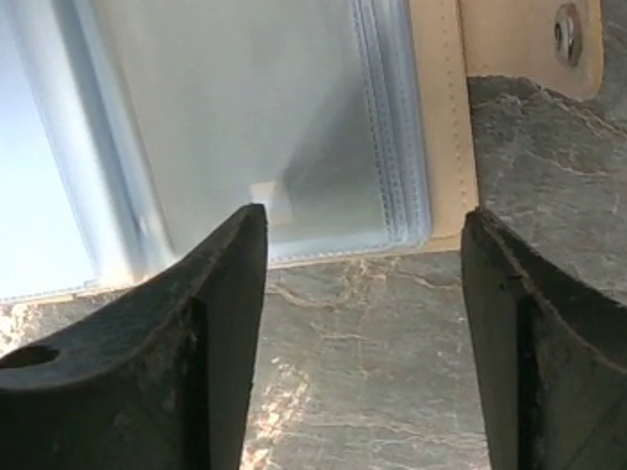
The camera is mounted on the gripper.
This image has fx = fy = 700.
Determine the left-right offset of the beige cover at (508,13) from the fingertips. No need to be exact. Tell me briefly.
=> Around 0.03 m to the right.
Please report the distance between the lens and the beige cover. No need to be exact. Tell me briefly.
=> Somewhere near 0.15 m.
